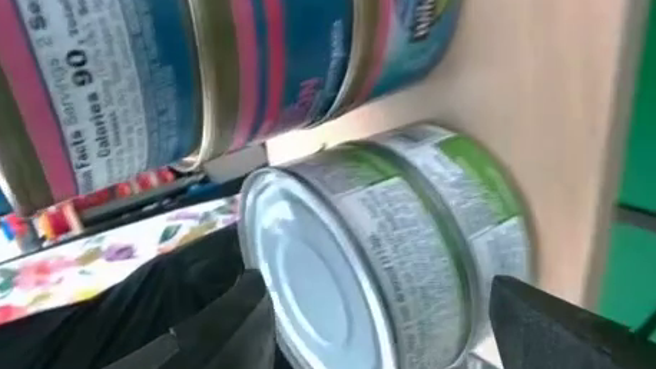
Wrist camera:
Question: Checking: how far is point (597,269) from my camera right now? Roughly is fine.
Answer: 5 inches, roughly.

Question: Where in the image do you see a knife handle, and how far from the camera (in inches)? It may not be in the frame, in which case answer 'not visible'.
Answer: not visible

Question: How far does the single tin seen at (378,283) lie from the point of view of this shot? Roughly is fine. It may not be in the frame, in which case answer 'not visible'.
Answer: 5 inches.

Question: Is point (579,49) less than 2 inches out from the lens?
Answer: no

